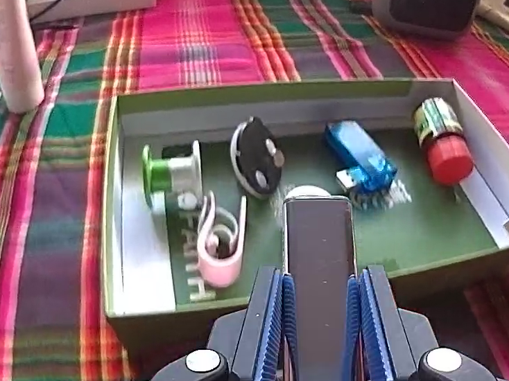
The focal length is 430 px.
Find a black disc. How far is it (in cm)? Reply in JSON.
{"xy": [254, 157], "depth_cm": 23.4}
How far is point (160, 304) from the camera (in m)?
0.184
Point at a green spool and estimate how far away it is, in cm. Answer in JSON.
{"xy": [170, 169], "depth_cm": 21.2}
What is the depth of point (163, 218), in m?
0.220
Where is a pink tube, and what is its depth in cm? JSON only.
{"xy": [10, 16], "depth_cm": 21.2}
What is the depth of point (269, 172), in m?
0.241
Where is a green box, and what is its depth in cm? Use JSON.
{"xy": [138, 321], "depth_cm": 14.7}
